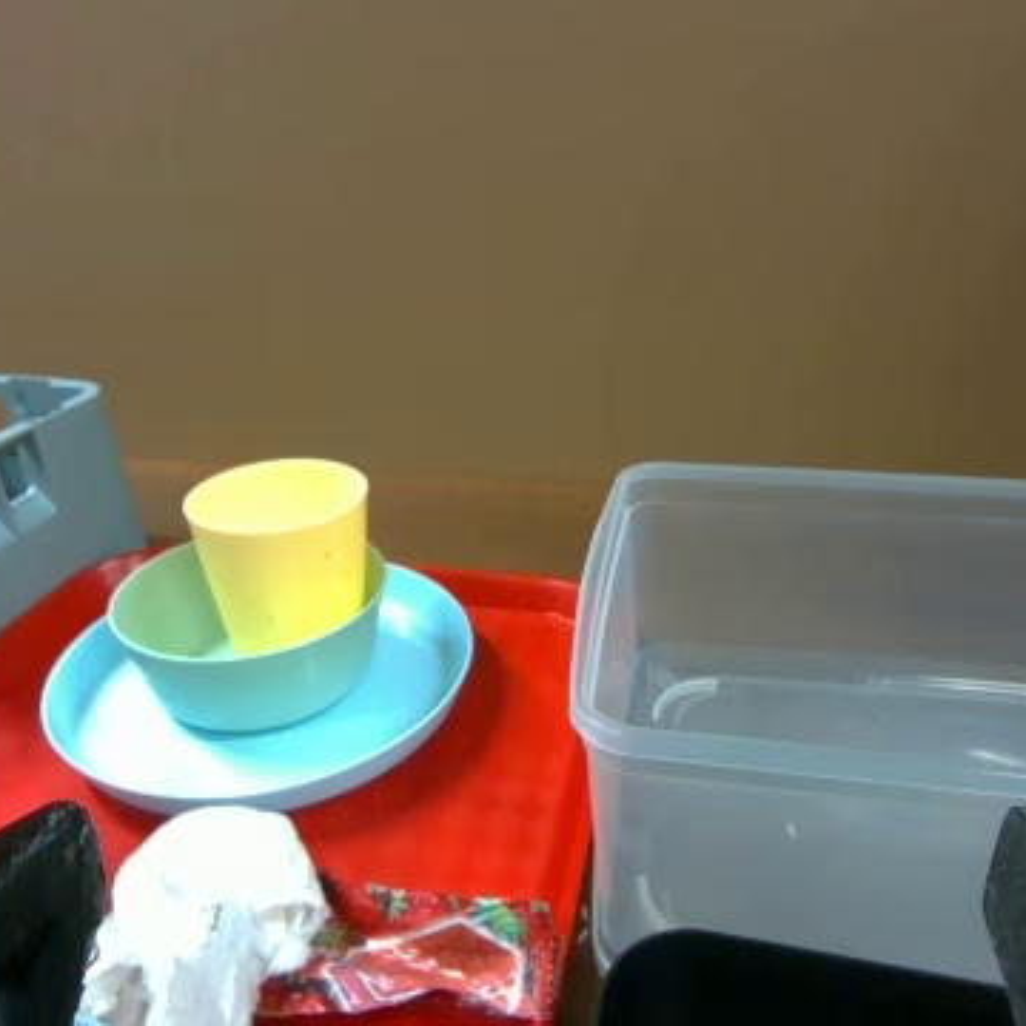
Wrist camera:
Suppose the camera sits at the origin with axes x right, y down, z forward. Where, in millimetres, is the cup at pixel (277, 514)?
[-113, 2, 390]
